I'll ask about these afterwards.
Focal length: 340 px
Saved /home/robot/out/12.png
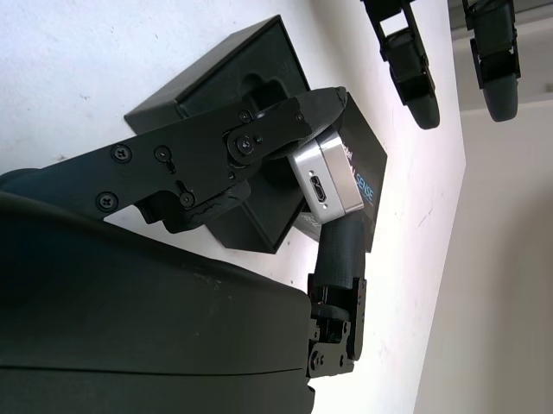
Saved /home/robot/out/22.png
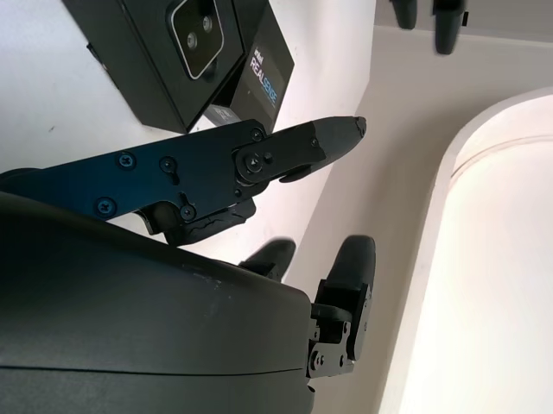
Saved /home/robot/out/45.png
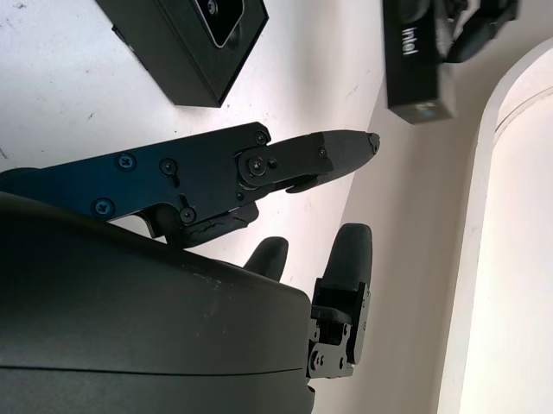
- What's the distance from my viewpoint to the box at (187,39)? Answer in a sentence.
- The distance between the lens and the box at (187,39) is 165 mm.
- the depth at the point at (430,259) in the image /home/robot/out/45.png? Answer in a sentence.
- The distance between the lens and the point at (430,259) in the image /home/robot/out/45.png is 615 mm.
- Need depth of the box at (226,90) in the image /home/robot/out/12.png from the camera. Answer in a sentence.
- From the lens, the box at (226,90) in the image /home/robot/out/12.png is about 133 mm away.
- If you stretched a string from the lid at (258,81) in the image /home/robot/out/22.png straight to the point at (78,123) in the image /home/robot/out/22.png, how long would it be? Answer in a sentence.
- Measured in 3D, the distance from the lid at (258,81) in the image /home/robot/out/22.png to the point at (78,123) in the image /home/robot/out/22.png is 139 mm.
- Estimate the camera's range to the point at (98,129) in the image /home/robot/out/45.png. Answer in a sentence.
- The point at (98,129) in the image /home/robot/out/45.png sits 171 mm from the camera.
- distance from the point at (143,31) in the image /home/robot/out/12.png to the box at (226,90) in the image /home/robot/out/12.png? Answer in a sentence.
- Taking depth into account, the point at (143,31) in the image /home/robot/out/12.png and the box at (226,90) in the image /home/robot/out/12.png are 49 mm apart.
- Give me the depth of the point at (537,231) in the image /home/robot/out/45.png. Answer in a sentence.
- As far as I can tell, the point at (537,231) in the image /home/robot/out/45.png is 606 mm from the camera.
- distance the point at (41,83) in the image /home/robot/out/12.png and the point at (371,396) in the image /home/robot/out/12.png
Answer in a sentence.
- The point at (371,396) in the image /home/robot/out/12.png lies at a distance from the point at (41,83) in the image /home/robot/out/12.png of about 375 mm.
